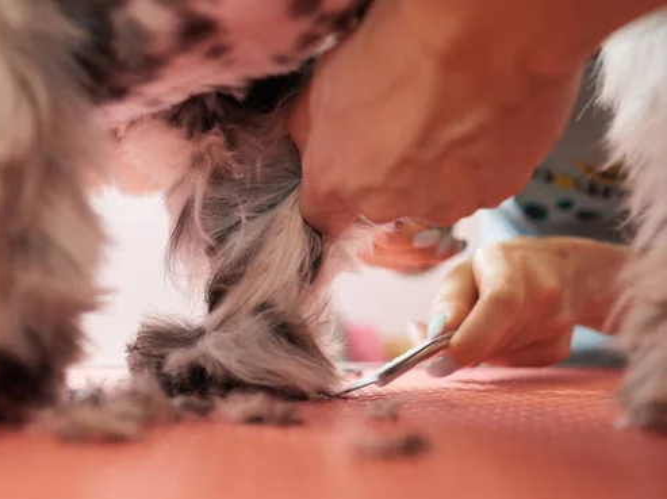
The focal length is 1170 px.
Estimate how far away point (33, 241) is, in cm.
35.8
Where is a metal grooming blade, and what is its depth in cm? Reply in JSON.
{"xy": [401, 364], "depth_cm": 48.8}
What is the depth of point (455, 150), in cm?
39.0
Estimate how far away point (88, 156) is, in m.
0.375
